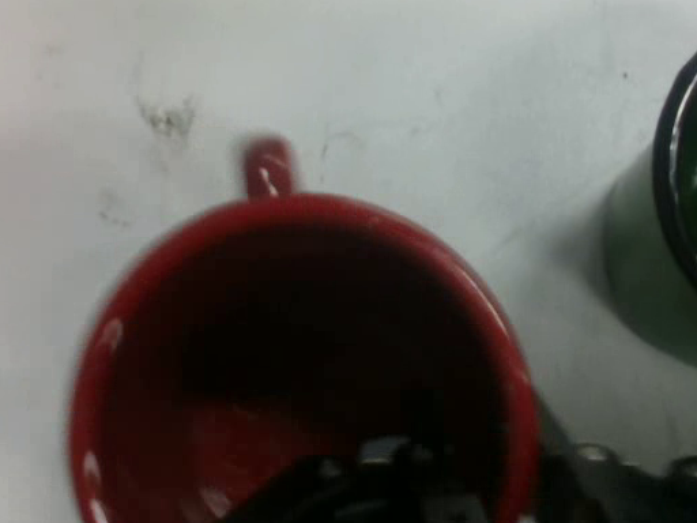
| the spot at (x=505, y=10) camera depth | 27.7 cm |
